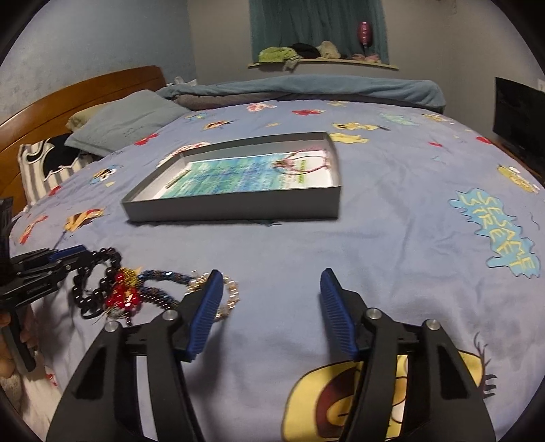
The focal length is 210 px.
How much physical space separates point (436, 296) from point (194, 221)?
9.73 inches

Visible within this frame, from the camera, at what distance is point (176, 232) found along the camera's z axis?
0.726ft

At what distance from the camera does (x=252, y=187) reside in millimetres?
278

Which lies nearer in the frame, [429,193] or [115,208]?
[429,193]

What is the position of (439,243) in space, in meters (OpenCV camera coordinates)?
(0.157, 0.019, 0.146)

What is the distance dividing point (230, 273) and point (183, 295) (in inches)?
1.73

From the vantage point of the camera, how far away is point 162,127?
841 mm

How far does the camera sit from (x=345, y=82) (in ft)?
2.98

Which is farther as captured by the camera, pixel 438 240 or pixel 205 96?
pixel 205 96

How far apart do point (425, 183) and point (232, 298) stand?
275 mm

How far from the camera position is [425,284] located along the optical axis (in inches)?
4.60

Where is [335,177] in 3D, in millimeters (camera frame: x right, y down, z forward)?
(75, -52, 228)

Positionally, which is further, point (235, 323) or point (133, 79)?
point (133, 79)

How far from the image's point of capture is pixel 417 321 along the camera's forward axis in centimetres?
9.6

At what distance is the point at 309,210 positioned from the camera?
199 mm

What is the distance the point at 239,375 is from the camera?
9.8cm

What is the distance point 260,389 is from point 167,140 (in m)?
0.75
